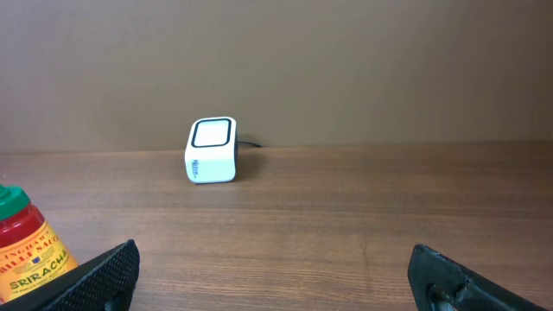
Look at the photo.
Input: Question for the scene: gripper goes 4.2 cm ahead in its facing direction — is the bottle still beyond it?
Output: Yes
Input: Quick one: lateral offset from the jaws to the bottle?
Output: The left/right gap between the gripper fingers and the bottle measures 19.3 cm to the left.
